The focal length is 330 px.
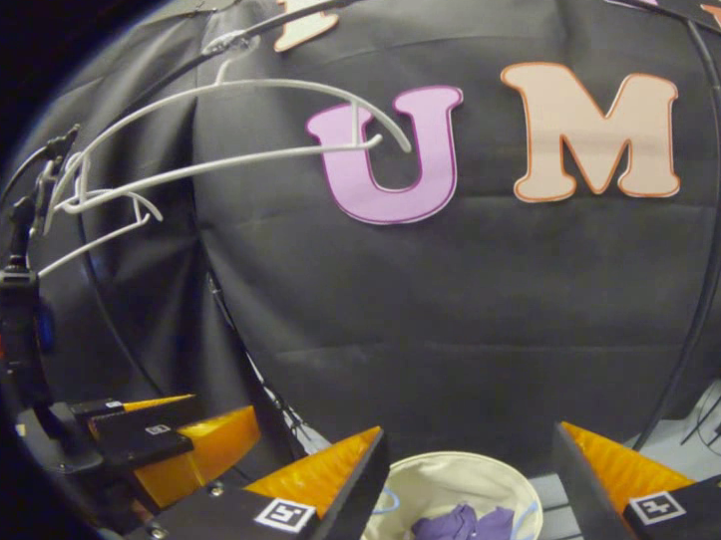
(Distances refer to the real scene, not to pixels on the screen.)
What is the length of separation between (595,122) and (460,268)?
0.41m

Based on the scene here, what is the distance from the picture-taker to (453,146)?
50.9 centimetres

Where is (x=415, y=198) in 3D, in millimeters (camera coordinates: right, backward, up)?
(95, -574, 150)

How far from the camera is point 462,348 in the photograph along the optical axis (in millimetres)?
632

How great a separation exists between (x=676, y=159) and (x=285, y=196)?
0.78 metres

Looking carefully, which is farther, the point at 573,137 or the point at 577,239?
the point at 577,239

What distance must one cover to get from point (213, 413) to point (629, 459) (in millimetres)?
851

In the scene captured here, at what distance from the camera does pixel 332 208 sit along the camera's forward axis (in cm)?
63.1

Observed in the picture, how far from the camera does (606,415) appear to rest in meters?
0.58

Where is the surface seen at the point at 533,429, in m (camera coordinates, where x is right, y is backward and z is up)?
(0.430, -0.655, -0.487)

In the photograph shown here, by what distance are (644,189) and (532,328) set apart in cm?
39.7

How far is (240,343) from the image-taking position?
83.7cm

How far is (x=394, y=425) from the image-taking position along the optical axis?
769 mm

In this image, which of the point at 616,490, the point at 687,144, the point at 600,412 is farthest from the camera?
the point at 600,412

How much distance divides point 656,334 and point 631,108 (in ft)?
1.85

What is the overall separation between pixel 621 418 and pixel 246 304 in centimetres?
108.0

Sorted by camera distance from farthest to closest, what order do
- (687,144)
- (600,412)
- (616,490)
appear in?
1. (600,412)
2. (687,144)
3. (616,490)

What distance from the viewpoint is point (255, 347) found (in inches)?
32.12

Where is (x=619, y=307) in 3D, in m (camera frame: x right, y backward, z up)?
(0.515, -0.483, -0.076)

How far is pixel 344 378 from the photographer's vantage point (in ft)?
2.48

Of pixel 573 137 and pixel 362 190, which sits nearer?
pixel 573 137

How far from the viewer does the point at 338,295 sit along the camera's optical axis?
0.69m
